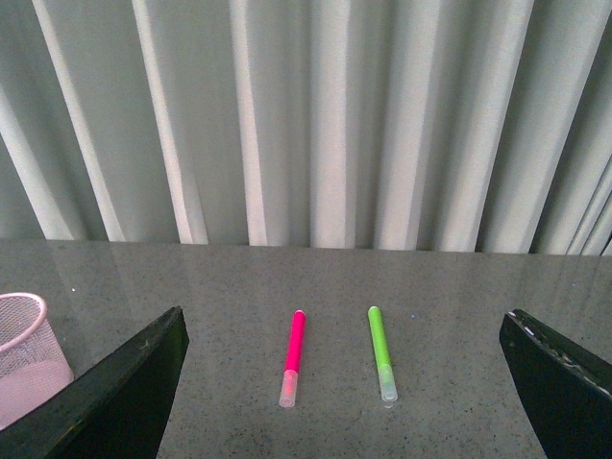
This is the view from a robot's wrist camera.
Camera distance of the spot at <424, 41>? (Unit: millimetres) About 496 mm
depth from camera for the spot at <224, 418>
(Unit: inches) About 14.6 in
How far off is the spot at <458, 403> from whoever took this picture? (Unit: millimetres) About 382 mm
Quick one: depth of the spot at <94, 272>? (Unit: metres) About 0.599 m
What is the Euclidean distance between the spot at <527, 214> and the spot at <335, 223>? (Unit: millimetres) About 306 mm
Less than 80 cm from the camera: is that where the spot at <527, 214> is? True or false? True
